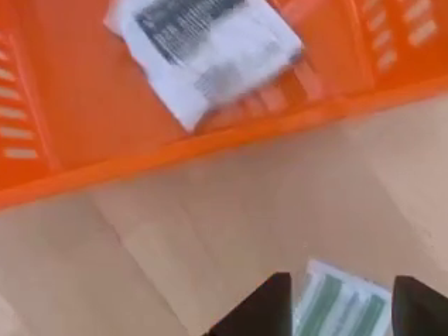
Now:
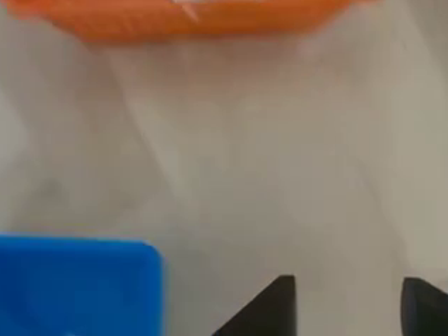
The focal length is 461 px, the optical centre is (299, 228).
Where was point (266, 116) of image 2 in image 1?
[320, 236]
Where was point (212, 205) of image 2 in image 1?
out of view
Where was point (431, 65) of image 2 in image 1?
out of view
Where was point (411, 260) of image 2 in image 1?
out of view
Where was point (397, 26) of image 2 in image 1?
out of view
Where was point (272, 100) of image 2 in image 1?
[325, 213]
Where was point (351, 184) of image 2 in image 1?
hidden
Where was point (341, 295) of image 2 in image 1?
out of view
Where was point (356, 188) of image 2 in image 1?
out of view
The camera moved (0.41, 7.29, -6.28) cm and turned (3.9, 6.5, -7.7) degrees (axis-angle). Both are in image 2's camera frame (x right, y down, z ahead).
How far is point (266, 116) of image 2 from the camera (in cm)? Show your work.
Match in image 1: (320, 236)
Lens distortion: small
With the camera's turn undone = (320, 236) rotated by (-3.9, -6.5, 7.7) degrees = (264, 267)
Disparity in y = 267 - 116 = 151 px
Pixels from centre = 267 - 228 = 39 px
Depth = (focal length * move down - pixels from centre * move ahead) / disparity = (461 * 7.29 - 39 * (-6.28)) / 151 = (3360.69 - (-244.92)) / 151 = 3605.61 / 151 = 23.9 cm
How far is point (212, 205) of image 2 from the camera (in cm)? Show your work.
Match in image 1: out of view, so can't triangulate
Estimated depth: about 23.2 cm
